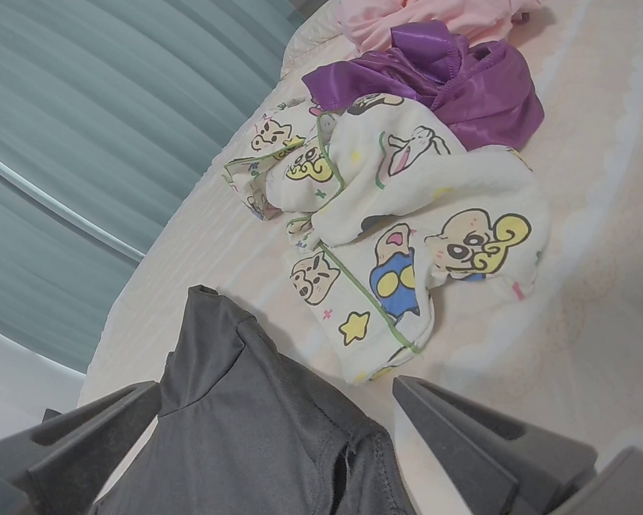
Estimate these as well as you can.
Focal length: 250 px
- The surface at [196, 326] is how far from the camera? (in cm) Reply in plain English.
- Somewhere near 24.6 centimetres.
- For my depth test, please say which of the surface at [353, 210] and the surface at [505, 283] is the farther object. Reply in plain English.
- The surface at [353, 210] is further away.
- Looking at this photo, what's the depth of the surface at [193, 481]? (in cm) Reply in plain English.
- About 15.0 centimetres from the camera.
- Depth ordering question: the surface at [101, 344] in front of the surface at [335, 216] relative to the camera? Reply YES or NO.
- NO
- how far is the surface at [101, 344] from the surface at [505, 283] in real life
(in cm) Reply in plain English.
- It comes to 132.4 centimetres.
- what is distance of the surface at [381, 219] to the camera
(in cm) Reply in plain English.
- Depth: 14.4 centimetres.
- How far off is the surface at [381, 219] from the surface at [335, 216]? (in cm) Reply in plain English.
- They're about 3.2 centimetres apart.
